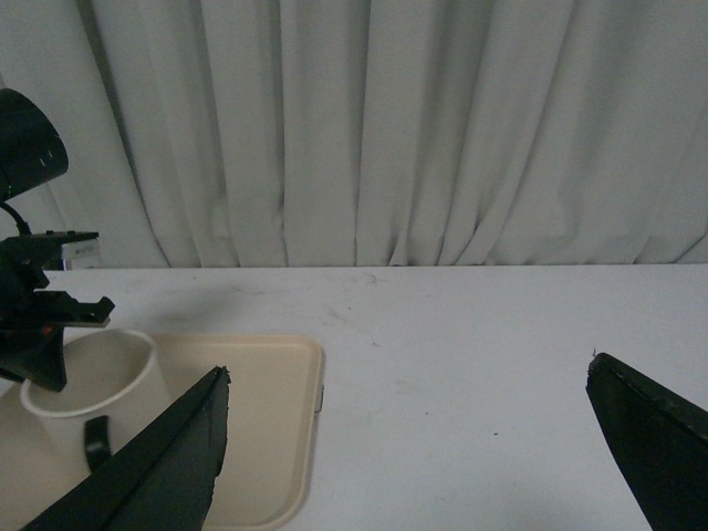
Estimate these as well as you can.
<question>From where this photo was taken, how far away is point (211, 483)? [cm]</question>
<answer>The camera is 9.0 centimetres from point (211, 483).</answer>
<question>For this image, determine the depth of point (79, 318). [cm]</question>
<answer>28.9 centimetres, roughly.</answer>
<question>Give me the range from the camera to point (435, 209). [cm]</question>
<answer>About 58.1 centimetres.</answer>
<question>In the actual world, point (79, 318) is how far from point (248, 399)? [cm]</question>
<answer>roughly 18.8 centimetres</answer>
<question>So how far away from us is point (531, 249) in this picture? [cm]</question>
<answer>Around 62.8 centimetres.</answer>
